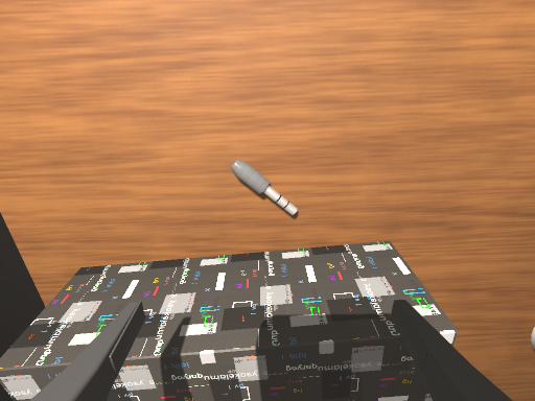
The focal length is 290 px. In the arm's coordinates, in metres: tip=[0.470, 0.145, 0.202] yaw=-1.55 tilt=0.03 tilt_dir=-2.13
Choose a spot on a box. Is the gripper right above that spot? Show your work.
Box: pixel (240, 328)
Where the gripper would land: (263, 200)
Gap right in the picture ≈ -0.015 m
Gap up in the picture ≈ -0.046 m
Picture right, in the arm's axes = (cos(yaw), sin(yaw)) = (cos(-1.55), sin(-1.55)) = (0.021, -1.000)
Picture up, in the arm's axes = (-sin(yaw), cos(yaw)) = (1.000, 0.021)
Move = gap right × picture right + gap up × picture up = -0.015 × (0.021, -1.000) + (-0.046) × (1.000, 0.021) = (-0.046, 0.014) m
Goal = tip + move = (0.470, 0.145) + (-0.046, 0.014) = (0.424, 0.159) m
Length of the move = √((-0.046)² + 0.014²) = 0.048 m
Lined up (within 0.02 m)? 0.048 ≥ 0.02, so no
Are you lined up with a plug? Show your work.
Plug: pixel (260, 184)
Where the gripper would land: (263, 200)
Gap right in the picture ≈ -0.003 m
Gap up in the picture ≈ 0.017 m
Picture right, in the arm's axes = (cos(yaw), sin(yaw)) = (cos(-1.55), sin(-1.55)) = (0.021, -1.000)
Picture up, in the arm's axes = (-sin(yaw), cos(yaw)) = (1.000, 0.021)
Move = gap right × picture right + gap up × picture up = -0.003 × (0.021, -1.000) + 0.017 × (1.000, 0.021) = (0.017, 0.003) m
Goal = tip + move = (0.470, 0.145) + (0.017, 0.003) = (0.487, 0.148) m
Length of the move = √(0.017² + 0.003²) = 0.017 m
Lined up (within 0.02 m)? 0.017 < 0.02, so yes
